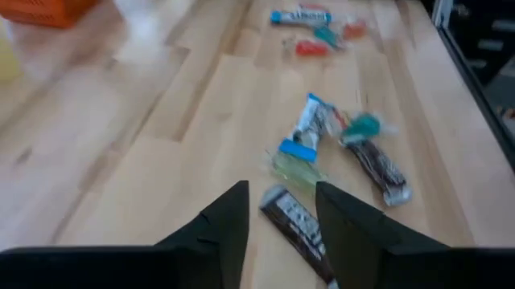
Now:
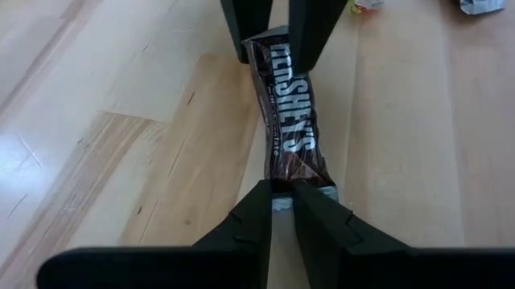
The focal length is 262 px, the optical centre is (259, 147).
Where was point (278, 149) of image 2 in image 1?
moved
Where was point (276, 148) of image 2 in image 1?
moved
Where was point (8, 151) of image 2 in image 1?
out of view
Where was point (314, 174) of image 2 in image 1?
moved
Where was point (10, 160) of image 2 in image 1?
out of view
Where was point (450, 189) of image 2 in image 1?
out of view
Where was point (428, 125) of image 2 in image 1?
out of view
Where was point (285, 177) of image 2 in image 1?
moved
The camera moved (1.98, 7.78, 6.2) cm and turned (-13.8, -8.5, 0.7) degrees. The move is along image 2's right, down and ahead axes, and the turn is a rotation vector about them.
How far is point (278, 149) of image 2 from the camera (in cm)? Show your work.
In image 1: it moved, so can't triangulate
Estimated depth ≈ 10.6 cm
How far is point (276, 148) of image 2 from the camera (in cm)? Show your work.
In image 1: it moved, so can't triangulate
Estimated depth ≈ 10.7 cm
